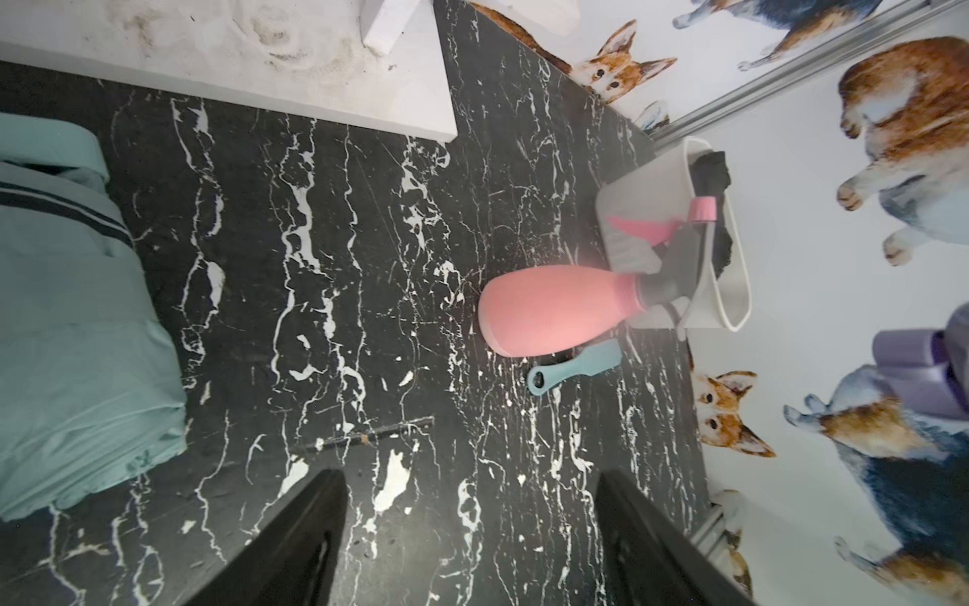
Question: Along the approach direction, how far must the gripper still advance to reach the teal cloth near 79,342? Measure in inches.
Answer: around 2.1 inches

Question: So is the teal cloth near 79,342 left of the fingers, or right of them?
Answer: left

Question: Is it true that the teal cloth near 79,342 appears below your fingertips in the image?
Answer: no

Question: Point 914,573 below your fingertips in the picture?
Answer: yes

